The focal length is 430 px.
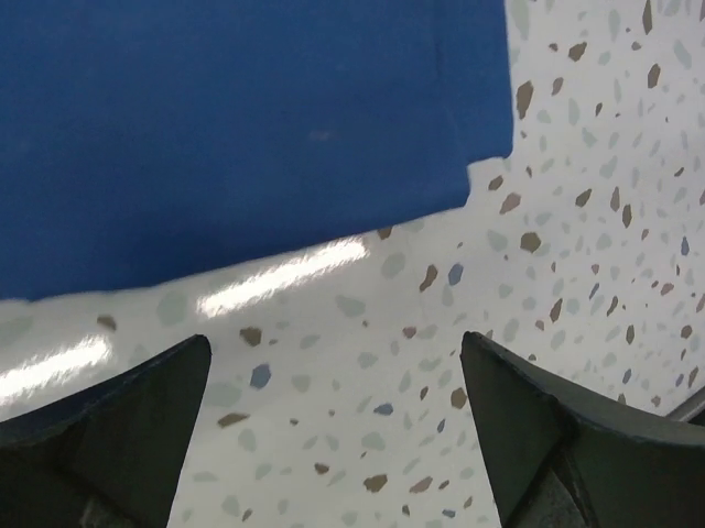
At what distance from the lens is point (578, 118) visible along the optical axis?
31.6 centimetres

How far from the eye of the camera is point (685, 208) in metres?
0.402

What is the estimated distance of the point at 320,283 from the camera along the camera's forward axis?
255 mm

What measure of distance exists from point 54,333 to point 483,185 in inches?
10.25

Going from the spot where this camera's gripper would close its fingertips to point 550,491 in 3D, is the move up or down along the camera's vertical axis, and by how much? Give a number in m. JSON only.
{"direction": "down", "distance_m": 0.020}

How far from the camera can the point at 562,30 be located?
0.956 ft

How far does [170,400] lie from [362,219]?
11.3cm

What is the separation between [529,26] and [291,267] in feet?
0.726

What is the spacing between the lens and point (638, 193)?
36.5 cm

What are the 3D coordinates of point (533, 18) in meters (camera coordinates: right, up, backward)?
(0.114, 0.164, -0.279)

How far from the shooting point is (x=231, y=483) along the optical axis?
0.844 feet

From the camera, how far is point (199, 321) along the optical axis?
0.229 m

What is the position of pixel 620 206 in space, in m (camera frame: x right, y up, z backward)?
(0.220, 0.052, -0.359)

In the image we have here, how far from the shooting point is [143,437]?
10.0 centimetres

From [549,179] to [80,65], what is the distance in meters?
0.292

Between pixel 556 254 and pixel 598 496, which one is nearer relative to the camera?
pixel 598 496

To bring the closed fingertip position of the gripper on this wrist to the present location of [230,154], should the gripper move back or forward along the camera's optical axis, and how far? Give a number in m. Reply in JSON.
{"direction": "forward", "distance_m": 0.021}

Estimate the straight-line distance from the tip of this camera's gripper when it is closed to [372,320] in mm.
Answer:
130

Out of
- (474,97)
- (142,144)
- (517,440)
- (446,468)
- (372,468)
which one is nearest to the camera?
(517,440)

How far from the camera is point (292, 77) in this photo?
17.2cm

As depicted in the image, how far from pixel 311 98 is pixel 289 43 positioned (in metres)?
0.022

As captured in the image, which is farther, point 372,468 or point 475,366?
point 372,468

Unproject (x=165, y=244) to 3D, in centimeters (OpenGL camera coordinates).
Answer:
(-7.6, 0.9, -16.8)

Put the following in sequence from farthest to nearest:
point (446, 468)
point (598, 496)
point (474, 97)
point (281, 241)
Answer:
1. point (446, 468)
2. point (474, 97)
3. point (281, 241)
4. point (598, 496)

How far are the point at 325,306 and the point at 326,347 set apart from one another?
0.027 m

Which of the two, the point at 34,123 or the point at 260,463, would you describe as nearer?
the point at 34,123

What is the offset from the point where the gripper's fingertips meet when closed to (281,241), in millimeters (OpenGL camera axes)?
(-25, 36, -36)
